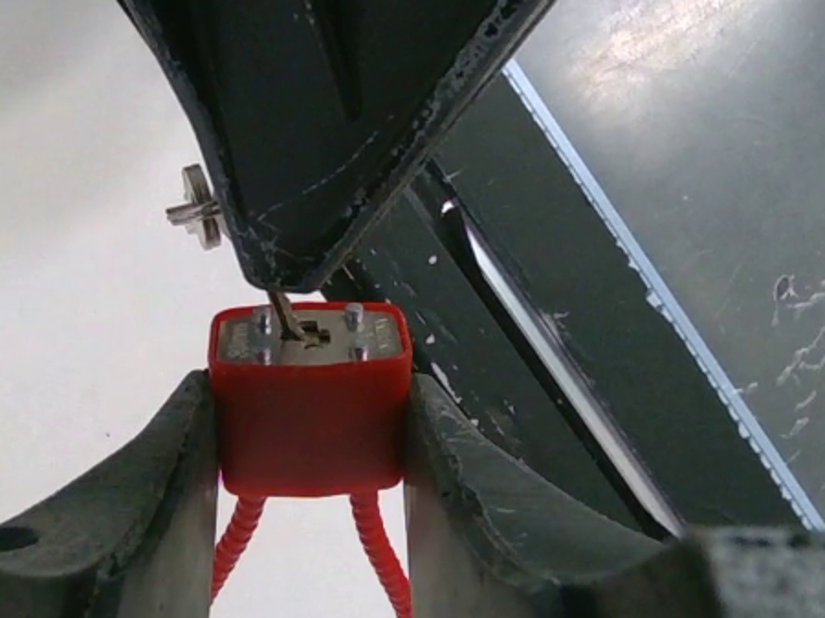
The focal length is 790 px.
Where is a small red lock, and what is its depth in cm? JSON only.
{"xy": [310, 393], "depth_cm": 12.8}
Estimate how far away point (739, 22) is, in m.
0.431
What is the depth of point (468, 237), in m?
0.386
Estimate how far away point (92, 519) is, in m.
0.081
